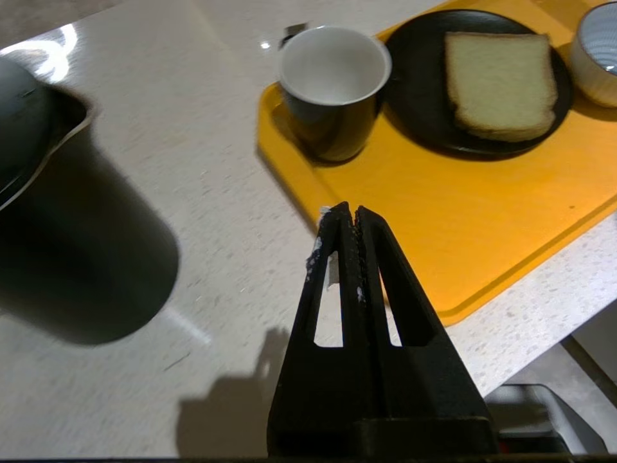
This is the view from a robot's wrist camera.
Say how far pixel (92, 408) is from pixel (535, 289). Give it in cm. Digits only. 36.0
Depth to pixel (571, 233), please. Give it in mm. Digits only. 355
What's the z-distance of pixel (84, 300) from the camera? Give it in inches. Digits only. 10.4
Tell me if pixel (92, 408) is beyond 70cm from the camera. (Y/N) N.
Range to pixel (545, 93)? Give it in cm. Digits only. 40.9
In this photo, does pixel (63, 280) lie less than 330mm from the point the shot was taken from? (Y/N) Y.
